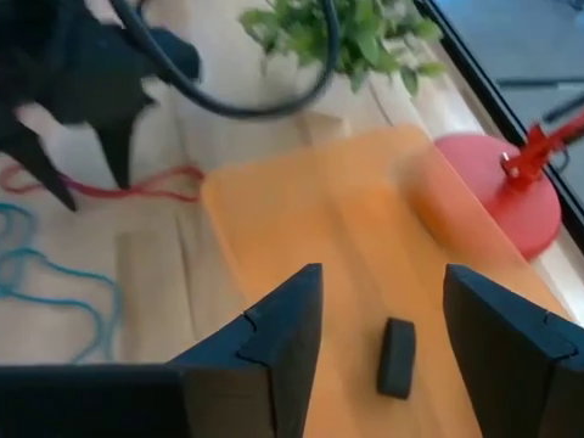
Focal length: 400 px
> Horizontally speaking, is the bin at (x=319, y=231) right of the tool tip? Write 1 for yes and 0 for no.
0
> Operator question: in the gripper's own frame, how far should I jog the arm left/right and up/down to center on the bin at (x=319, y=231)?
0.039 meters left; 0.074 meters down
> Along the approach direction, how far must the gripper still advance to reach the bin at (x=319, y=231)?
0.212 meters
